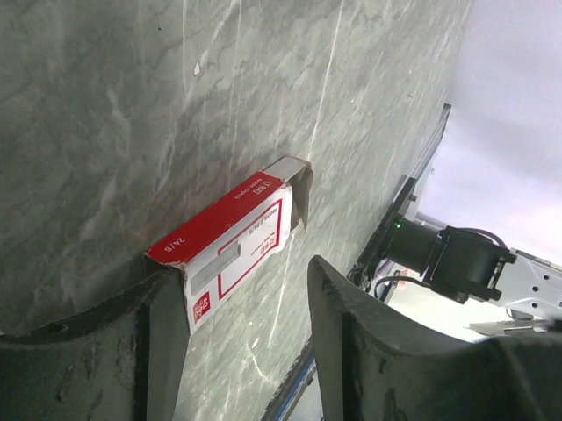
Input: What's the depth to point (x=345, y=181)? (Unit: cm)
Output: around 29.6 centimeters
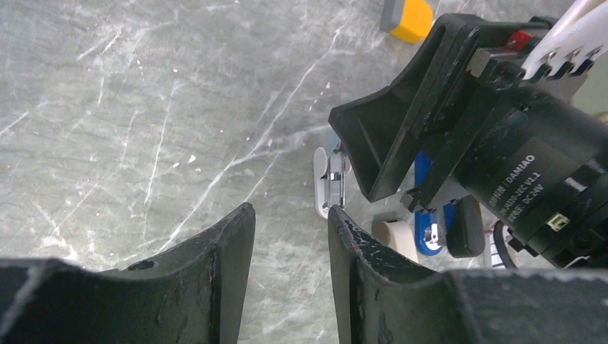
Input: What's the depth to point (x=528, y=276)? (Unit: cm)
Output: around 3.3 centimeters
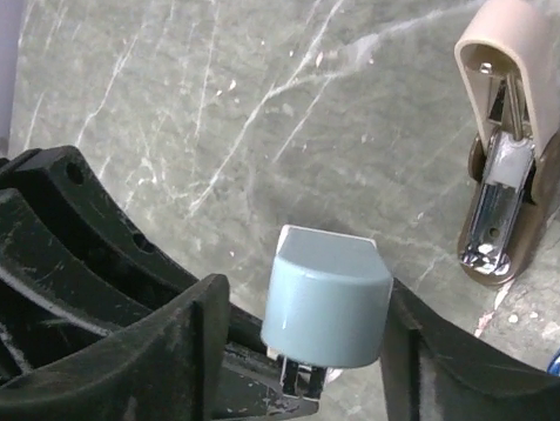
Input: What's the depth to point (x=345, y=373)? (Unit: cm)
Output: around 26.6 centimeters
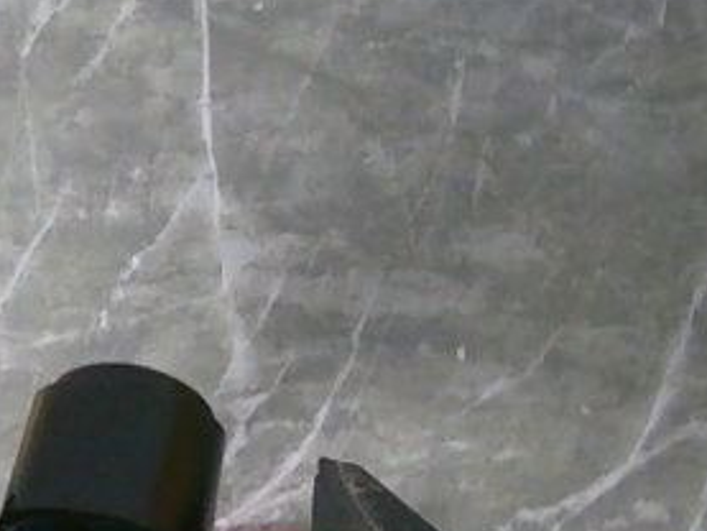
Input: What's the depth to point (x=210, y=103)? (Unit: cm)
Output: around 28.7 centimeters
